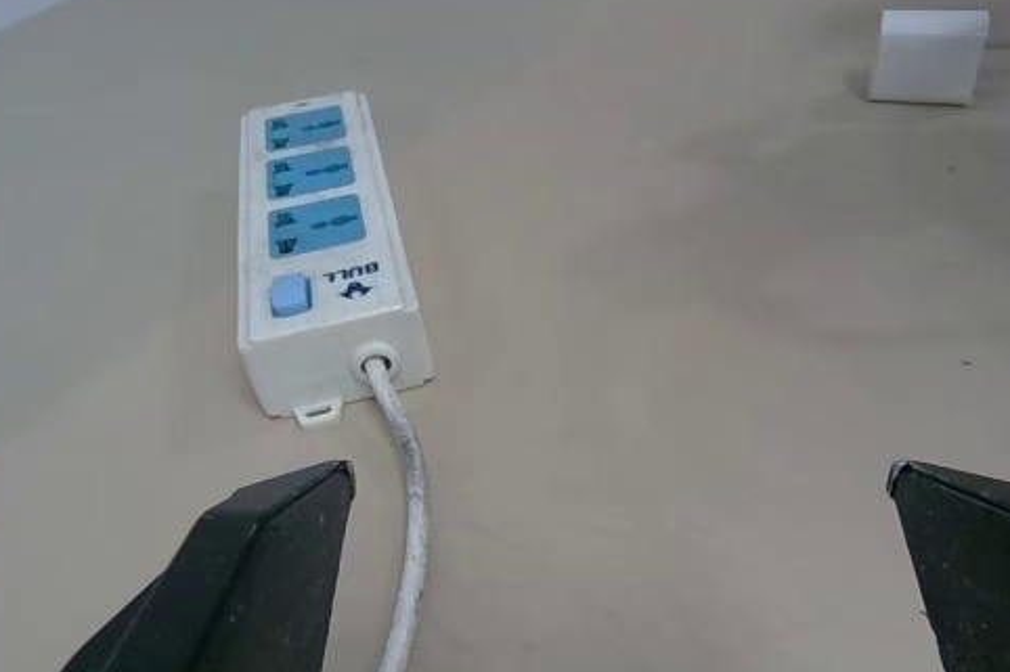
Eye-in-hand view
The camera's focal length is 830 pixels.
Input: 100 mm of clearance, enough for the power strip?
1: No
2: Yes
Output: 2
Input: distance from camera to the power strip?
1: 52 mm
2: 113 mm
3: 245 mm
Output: 3
